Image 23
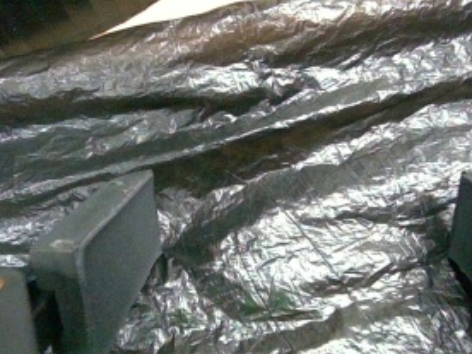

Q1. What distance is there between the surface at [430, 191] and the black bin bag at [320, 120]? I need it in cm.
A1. 4.0 centimeters

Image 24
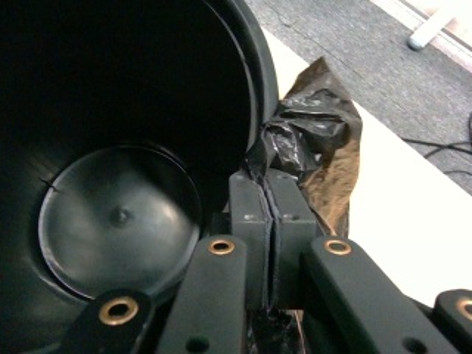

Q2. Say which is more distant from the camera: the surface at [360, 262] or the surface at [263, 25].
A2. the surface at [263, 25]

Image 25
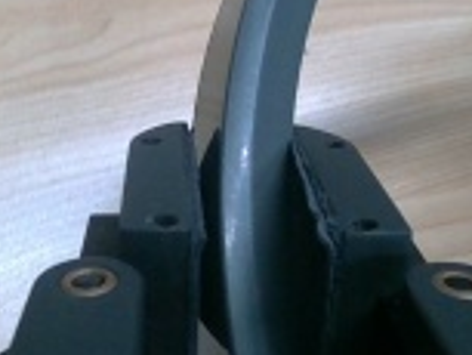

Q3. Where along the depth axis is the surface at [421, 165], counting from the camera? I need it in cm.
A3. 26.6 centimeters

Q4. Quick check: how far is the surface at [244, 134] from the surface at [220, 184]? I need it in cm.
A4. 0.7 centimeters

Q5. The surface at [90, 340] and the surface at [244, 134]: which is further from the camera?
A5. the surface at [244, 134]

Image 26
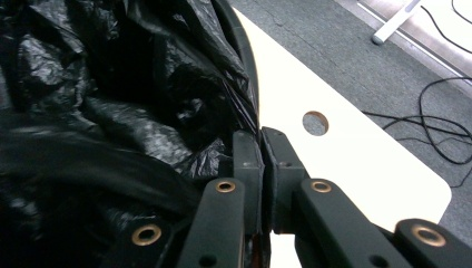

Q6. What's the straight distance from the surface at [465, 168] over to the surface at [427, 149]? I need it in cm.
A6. 19.4 centimeters

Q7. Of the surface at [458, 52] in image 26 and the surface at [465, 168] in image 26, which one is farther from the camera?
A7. the surface at [458, 52] in image 26

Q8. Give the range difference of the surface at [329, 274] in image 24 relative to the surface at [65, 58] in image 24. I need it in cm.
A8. -19.2 centimeters

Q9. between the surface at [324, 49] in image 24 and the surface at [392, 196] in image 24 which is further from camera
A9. the surface at [324, 49] in image 24

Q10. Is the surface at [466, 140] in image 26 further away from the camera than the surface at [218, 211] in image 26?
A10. yes

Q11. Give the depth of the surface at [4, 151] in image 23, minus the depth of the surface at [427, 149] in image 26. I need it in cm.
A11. -105.7 centimeters

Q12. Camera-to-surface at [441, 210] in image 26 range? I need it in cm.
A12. 40.0 centimeters

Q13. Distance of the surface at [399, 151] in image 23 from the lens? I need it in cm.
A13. 11.5 centimeters

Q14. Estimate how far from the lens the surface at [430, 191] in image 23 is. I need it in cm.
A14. 9.9 centimeters

